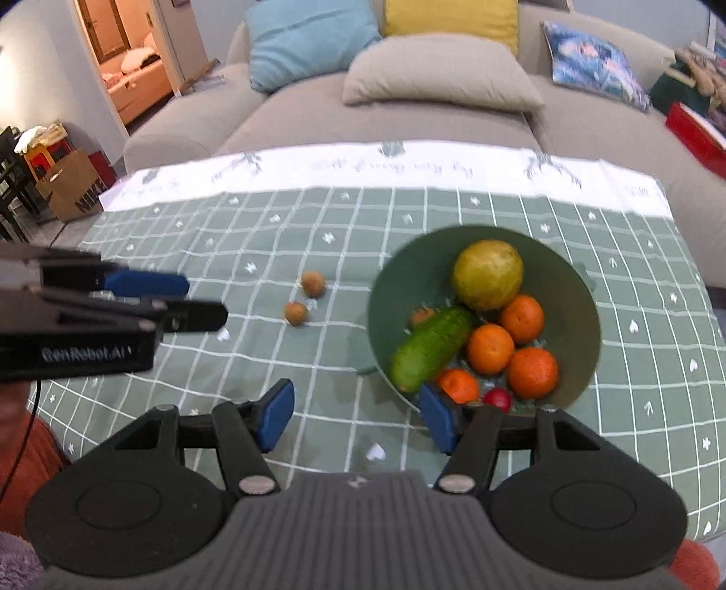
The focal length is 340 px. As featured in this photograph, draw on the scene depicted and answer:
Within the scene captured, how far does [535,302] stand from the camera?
11.40 inches

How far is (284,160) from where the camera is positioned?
583mm

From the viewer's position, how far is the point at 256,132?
2.278ft

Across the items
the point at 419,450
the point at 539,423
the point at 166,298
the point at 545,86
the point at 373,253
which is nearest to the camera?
the point at 539,423

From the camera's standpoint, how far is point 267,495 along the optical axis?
0.177 feet

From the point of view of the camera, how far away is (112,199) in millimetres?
647

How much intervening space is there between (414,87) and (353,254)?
468mm

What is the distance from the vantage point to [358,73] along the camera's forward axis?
0.656 m

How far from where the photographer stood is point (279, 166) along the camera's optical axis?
57.1 cm

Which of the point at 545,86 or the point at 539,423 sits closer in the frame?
the point at 539,423

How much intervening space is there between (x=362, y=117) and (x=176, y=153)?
1.515ft

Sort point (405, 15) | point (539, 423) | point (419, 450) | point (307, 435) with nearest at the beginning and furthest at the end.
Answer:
point (539, 423) < point (419, 450) < point (307, 435) < point (405, 15)

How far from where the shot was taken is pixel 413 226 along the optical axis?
0.427 meters

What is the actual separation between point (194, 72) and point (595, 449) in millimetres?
3158

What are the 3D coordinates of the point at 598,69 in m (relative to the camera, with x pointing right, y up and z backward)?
(0.694, 0.685, -0.612)

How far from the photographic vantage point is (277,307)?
37.7 centimetres

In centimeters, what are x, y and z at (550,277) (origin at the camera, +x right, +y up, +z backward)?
(18.0, 2.7, -28.2)

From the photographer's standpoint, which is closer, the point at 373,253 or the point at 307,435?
the point at 307,435

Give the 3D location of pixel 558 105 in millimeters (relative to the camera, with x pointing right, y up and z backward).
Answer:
(495, 497, -625)

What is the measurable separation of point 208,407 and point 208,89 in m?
0.963

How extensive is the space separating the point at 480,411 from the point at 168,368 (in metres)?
0.365

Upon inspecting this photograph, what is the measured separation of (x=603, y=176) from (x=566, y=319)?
0.400 metres

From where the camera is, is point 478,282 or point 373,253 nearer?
point 478,282
